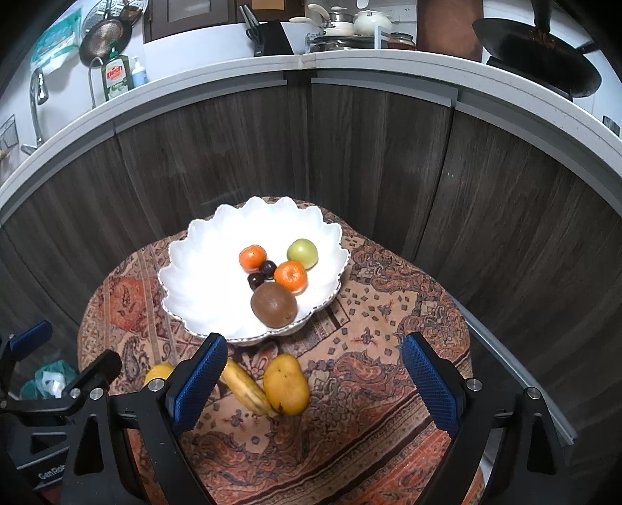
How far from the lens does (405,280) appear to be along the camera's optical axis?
1.227ft

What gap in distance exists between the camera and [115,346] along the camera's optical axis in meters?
0.28

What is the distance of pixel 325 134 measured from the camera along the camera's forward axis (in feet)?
1.62

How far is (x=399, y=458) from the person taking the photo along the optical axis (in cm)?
19.3

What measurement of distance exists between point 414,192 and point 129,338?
54.2cm

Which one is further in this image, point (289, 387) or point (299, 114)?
point (299, 114)

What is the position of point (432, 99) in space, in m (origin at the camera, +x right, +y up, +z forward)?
(0.169, 0.240, 0.249)

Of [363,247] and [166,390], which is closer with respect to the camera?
[166,390]

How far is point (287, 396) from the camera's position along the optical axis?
227mm

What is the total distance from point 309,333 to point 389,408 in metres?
0.15

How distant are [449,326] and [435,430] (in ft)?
0.51

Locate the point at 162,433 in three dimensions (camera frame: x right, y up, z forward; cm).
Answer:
(-4.3, -4.7, 4.5)

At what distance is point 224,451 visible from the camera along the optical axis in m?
0.20

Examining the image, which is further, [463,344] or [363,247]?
[363,247]

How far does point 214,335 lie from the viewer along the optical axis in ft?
0.33

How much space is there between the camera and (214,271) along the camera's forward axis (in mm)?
384

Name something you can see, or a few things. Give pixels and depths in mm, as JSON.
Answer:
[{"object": "mango", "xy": [286, 385], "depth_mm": 237}, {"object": "banana", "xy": [249, 389], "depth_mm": 240}]

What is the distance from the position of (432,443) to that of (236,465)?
229mm
